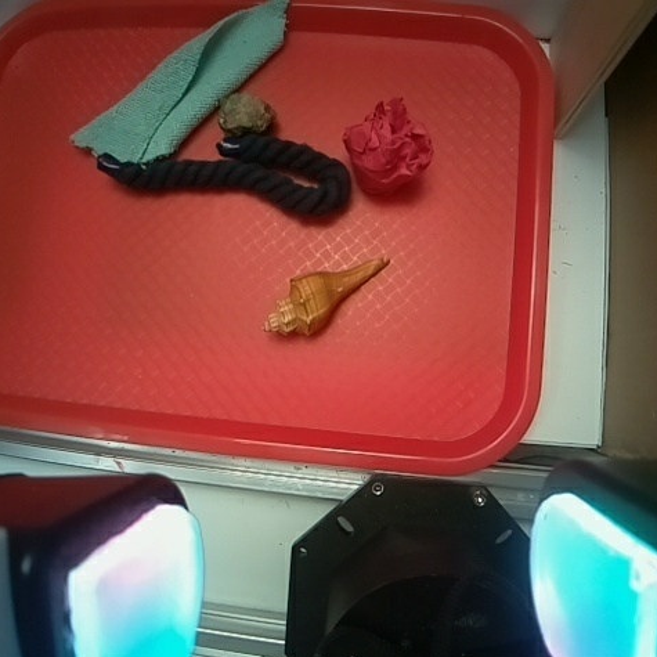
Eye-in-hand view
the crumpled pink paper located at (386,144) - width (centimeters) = 4.5
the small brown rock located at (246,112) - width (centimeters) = 3.3
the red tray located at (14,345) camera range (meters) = 0.299
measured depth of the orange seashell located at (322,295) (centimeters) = 27.3
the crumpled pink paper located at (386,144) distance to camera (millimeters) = 259
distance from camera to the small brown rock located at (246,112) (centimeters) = 28.3
